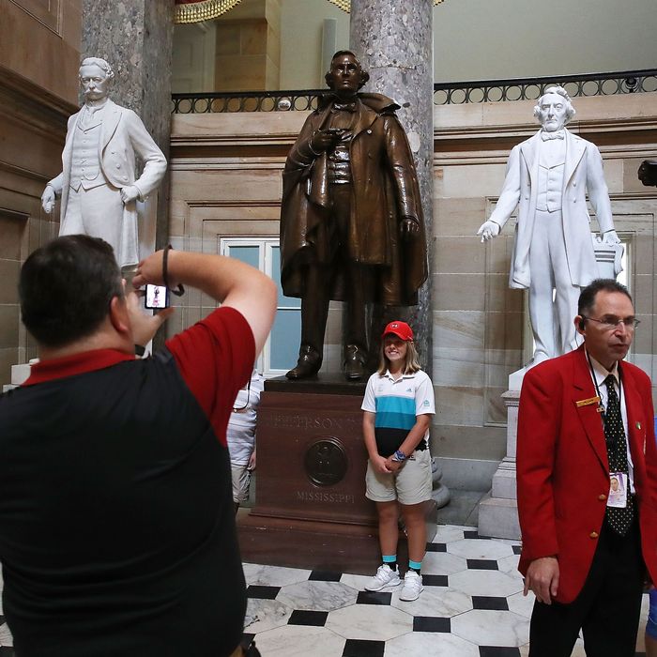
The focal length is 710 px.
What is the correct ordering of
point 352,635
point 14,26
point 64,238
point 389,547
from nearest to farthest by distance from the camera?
point 64,238, point 352,635, point 389,547, point 14,26

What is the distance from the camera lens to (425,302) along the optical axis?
5.80 m

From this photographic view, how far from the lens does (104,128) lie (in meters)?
5.49

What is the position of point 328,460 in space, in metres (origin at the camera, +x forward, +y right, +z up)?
(4.23, 0.00, -0.79)

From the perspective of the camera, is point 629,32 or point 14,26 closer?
point 14,26

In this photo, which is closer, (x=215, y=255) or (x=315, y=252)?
(x=215, y=255)

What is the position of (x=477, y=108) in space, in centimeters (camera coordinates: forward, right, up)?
(706, 149, 220)

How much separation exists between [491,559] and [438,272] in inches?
136

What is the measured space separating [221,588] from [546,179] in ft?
16.0

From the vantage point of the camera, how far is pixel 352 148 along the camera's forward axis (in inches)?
173

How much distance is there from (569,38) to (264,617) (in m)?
8.87

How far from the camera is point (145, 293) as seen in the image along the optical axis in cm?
142

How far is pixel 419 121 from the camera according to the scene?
5.96 meters

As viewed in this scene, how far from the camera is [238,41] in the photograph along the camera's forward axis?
1027 centimetres

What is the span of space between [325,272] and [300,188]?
0.57m

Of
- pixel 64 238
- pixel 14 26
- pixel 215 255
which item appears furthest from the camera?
pixel 14 26

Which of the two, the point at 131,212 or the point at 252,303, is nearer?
the point at 252,303

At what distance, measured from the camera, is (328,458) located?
4.23 metres

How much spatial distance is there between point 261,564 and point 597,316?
2769mm

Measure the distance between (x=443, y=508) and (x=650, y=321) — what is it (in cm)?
281

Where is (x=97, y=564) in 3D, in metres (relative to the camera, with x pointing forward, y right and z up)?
(1.06, -0.35, -0.35)

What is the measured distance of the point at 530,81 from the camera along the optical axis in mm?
7133

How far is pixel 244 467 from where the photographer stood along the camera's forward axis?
434cm
